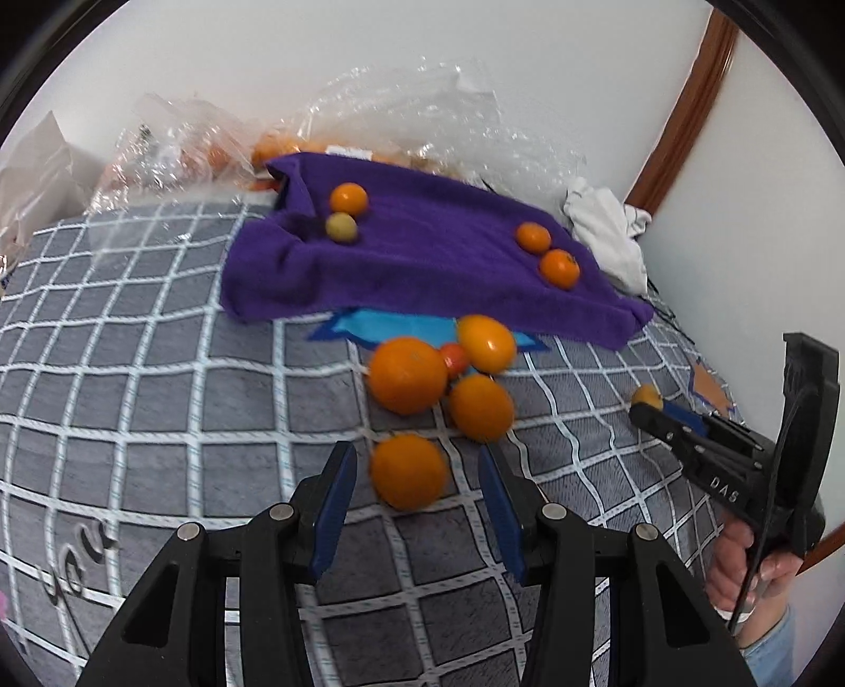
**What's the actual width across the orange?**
Measured across, the orange comes to 0.032 m.

